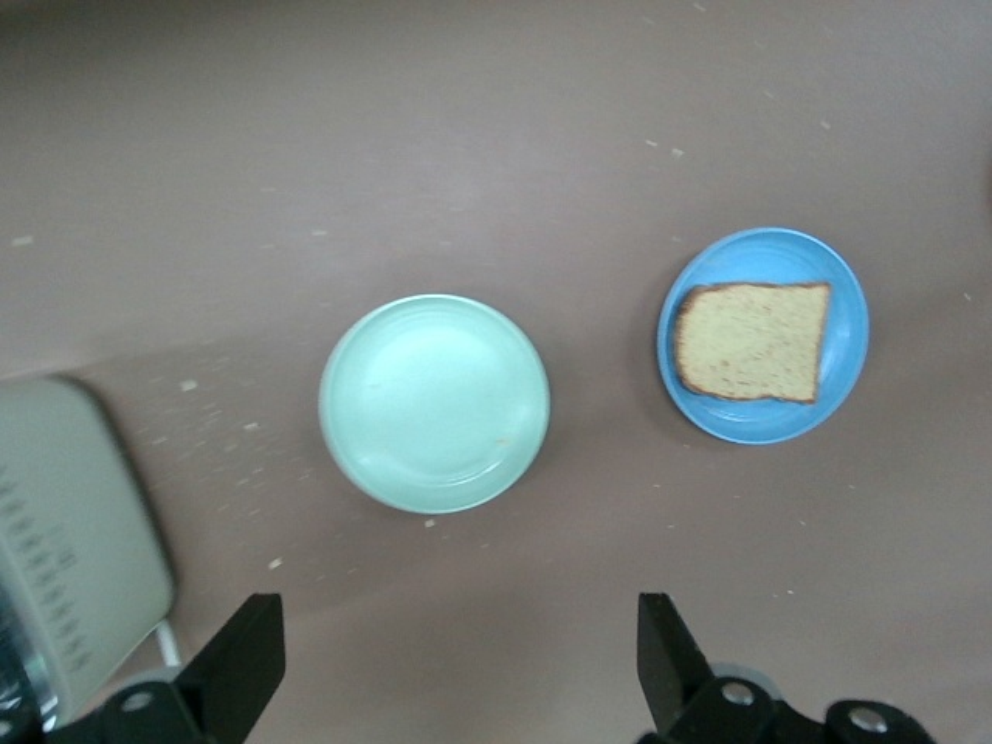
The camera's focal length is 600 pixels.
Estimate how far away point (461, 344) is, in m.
0.542
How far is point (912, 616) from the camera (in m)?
0.627
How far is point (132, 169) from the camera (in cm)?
50.4
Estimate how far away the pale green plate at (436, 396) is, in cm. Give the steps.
Physical span ≈ 20.3 cm
Edge pixels: (320, 403), (549, 403)
Apparent span = 549 − 320 = 229 px
Depth = focal length × physical span ÷ apparent span = 600 × 20.3 ÷ 229 = 53.2 cm
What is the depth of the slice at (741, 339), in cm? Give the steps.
Physical span ≈ 13.7 cm
Edge pixels: (675, 337), (822, 343)
Apparent span = √((822 − 675)² + (343 − 337)²) = 147 px
Depth = focal length × physical span ÷ apparent span = 600 × 13.7 ÷ 147 = 55.9 cm
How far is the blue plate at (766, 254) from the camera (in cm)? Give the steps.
Physical span ≈ 20.1 cm
Edge pixels: (685, 414), (841, 258)
Apparent span = √((841 − 685)² + (414 − 258)²) = 221 px
Depth = focal length × physical span ÷ apparent span = 600 × 20.1 ÷ 221 = 54.6 cm
